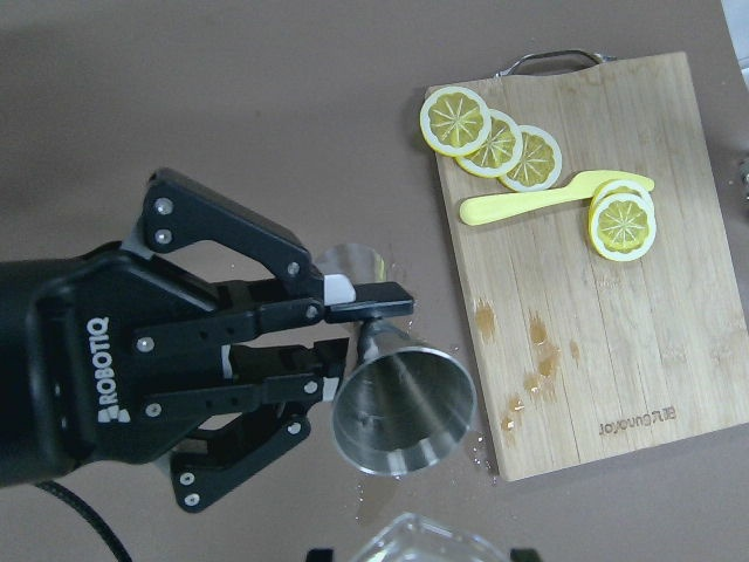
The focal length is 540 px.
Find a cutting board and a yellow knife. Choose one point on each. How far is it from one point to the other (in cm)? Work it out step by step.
Cutting board: at (632, 353), depth ~ 45.2 cm
Yellow knife: at (551, 199), depth ~ 44.5 cm
Gap across the image ~ 14.5 cm
Depth gap = 45.2 - 44.5 = 0.7 cm
Distance = sqrt(gap across the image**2 + depth gap**2) = sqrt(14.5**2 + 0.7**2) = 14.5 cm
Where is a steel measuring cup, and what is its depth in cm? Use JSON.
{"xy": [404, 403], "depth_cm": 19.5}
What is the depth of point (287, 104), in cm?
44.8
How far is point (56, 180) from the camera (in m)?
0.422
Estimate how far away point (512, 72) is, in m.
0.469
